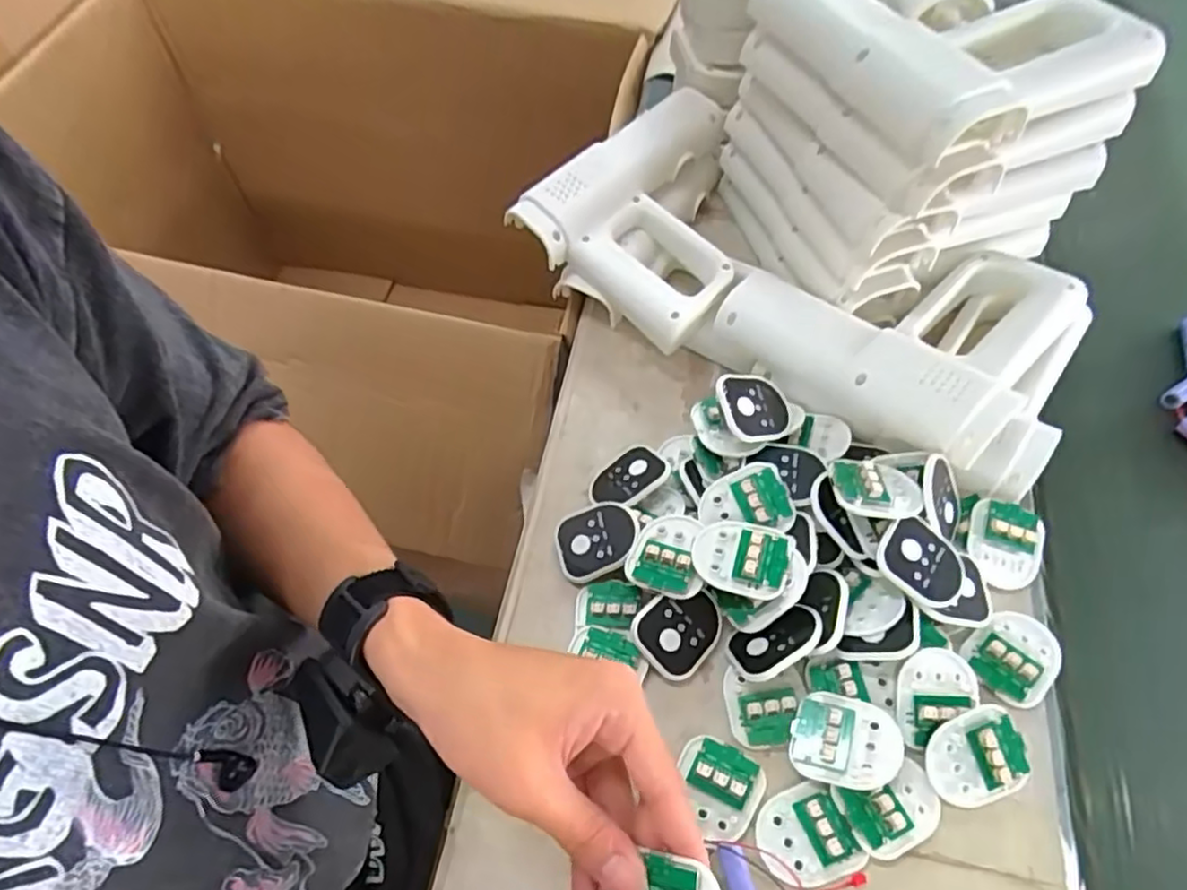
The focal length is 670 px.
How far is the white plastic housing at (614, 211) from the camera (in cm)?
54.7
